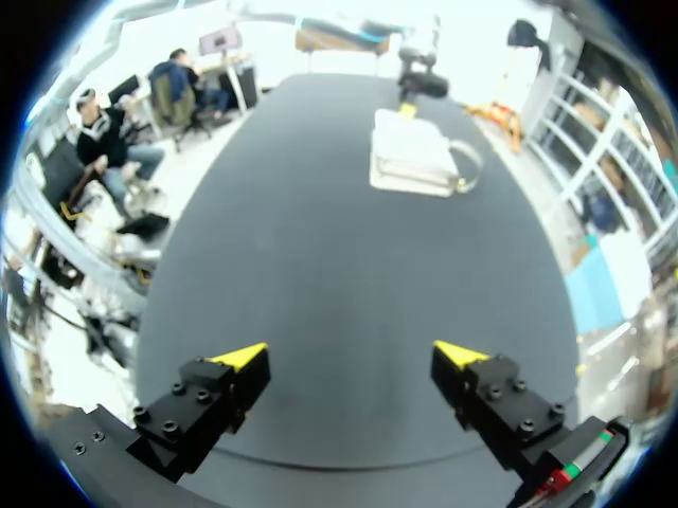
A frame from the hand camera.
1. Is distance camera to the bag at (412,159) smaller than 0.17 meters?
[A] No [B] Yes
[A]
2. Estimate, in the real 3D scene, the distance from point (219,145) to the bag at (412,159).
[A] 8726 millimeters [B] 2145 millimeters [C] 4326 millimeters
[B]
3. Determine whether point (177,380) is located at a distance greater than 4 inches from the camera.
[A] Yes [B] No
[A]
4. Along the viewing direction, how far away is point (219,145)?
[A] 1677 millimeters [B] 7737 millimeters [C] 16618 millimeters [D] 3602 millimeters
[A]
